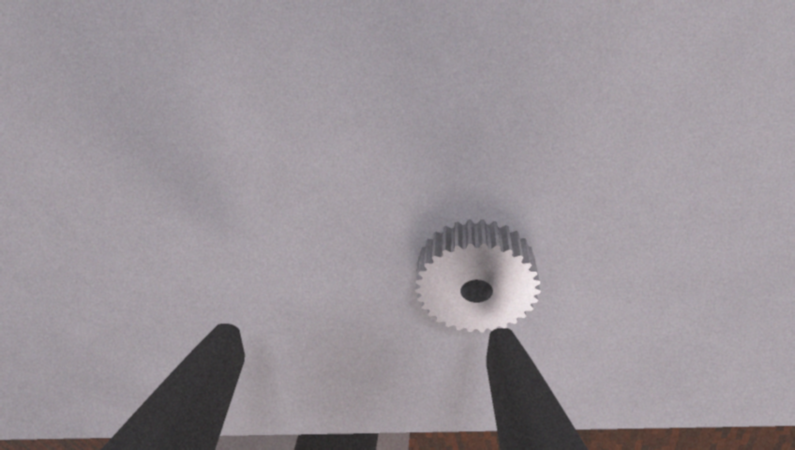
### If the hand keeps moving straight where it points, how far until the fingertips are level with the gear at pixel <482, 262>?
0.9 cm

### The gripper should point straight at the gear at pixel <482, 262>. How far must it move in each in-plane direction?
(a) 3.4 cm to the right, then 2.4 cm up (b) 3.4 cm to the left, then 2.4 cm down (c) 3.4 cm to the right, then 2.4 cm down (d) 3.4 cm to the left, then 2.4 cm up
(a)

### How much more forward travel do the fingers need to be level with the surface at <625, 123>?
1.3 cm

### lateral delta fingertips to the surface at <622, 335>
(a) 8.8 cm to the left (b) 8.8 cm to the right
(b)

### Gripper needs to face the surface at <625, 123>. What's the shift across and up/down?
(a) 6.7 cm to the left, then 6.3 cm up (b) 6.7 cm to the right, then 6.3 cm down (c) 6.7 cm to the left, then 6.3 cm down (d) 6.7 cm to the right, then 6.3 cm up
(d)

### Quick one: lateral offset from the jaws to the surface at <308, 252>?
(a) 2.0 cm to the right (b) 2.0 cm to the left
(b)

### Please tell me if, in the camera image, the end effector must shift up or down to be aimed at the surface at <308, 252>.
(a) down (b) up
(b)

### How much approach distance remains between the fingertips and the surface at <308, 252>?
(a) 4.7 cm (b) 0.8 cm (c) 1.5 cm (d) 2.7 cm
(d)

